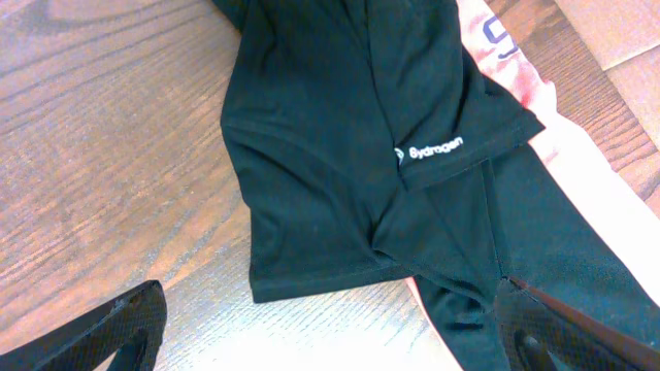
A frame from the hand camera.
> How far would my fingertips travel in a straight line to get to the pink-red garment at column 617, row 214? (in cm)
37.7 cm.
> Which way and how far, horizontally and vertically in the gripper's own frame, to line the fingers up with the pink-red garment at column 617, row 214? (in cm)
Right by 29.1 cm; down by 9.5 cm.
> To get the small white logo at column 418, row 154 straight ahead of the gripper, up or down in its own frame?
Down.
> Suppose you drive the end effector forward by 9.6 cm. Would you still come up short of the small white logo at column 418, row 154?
Yes.
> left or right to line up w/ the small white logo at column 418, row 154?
Right.
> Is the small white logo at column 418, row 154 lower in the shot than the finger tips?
No.
